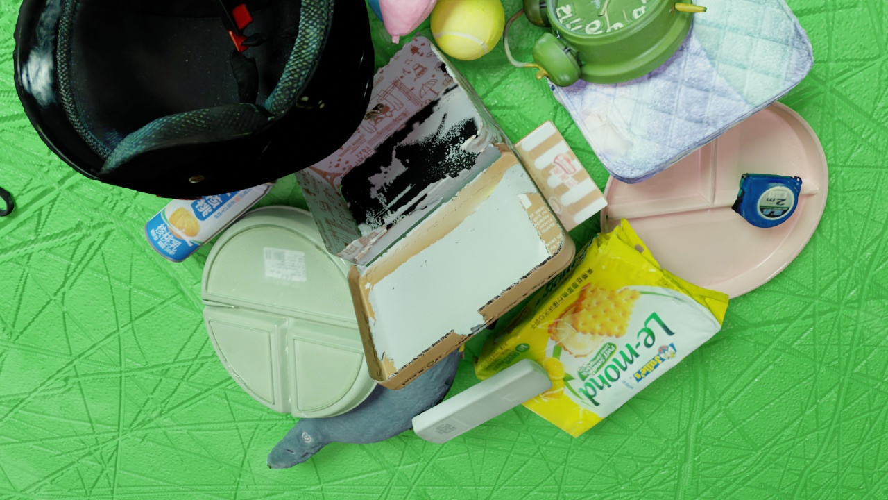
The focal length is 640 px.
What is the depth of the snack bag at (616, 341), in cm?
68.0
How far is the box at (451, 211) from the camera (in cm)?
53.0
